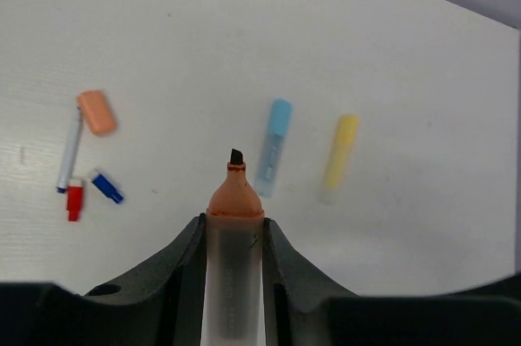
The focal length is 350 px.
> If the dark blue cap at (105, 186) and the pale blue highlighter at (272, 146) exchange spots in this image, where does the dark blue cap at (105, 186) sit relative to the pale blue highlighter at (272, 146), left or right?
right
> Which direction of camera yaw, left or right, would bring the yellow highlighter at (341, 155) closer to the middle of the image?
right
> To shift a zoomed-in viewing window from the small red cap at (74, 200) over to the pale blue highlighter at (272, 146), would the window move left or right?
right
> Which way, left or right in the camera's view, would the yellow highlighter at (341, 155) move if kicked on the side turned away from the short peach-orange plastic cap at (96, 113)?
left
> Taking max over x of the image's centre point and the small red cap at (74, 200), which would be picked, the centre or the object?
the centre
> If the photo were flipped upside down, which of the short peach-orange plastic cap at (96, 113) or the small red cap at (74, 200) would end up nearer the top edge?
the small red cap
